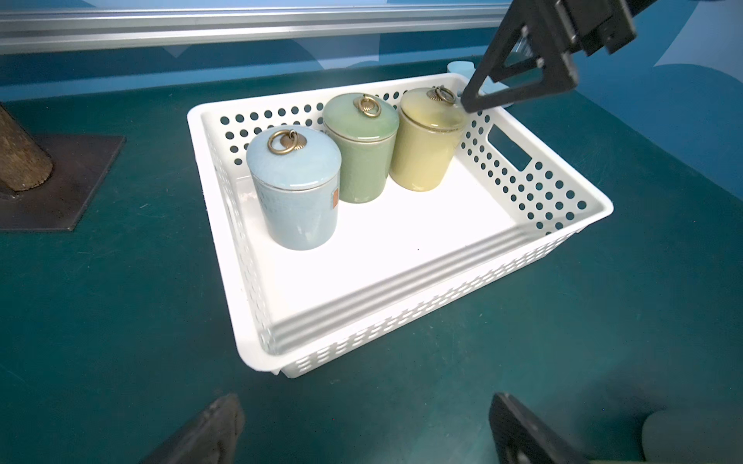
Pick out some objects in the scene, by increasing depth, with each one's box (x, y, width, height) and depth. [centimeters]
1. light blue ceramic jar: [246, 126, 95, 124]; 20.3 cm
2. green ceramic jar: [323, 93, 76, 110]; 24.1 cm
3. yellow ceramic jar: [390, 86, 77, 105]; 25.9 cm
4. white plastic basket: [188, 73, 425, 304]; 33.1 cm

